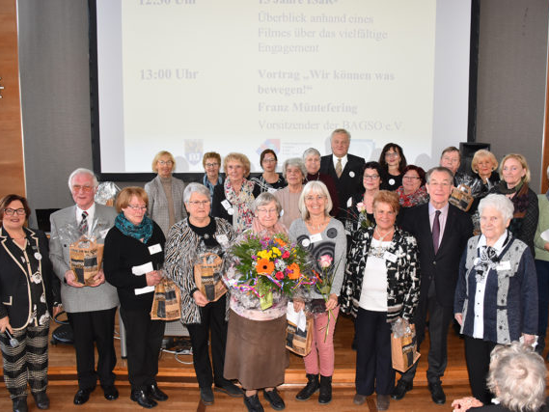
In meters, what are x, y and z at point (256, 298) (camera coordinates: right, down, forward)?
(-0.12, 0.62, 2.95)

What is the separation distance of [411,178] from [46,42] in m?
5.25

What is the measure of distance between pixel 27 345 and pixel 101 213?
109cm

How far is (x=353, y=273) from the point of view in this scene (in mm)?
3196

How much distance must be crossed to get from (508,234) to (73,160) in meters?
5.67

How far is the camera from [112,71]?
602 cm

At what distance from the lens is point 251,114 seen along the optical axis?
20.0ft

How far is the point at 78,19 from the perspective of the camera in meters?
6.06

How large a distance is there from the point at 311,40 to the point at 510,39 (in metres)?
2.81

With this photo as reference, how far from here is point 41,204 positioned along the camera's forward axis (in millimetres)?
6365

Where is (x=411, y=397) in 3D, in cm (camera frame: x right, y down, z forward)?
(110, 153, 351)

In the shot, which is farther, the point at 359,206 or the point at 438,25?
the point at 438,25

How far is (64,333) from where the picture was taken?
4.39m

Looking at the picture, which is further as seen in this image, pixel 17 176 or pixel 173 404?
pixel 17 176

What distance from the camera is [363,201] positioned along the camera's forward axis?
3859 millimetres

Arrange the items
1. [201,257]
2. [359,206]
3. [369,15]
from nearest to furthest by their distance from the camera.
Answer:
[201,257]
[359,206]
[369,15]

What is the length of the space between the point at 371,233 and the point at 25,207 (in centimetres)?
245

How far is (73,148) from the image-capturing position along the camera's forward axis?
6.29m

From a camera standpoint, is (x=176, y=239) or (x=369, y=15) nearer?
(x=176, y=239)

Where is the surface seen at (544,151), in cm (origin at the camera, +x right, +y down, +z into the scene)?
(386, -77, 623)

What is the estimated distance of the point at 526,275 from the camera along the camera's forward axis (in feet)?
8.80

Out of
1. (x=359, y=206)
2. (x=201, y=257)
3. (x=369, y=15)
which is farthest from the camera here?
(x=369, y=15)

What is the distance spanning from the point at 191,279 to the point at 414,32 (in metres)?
4.77
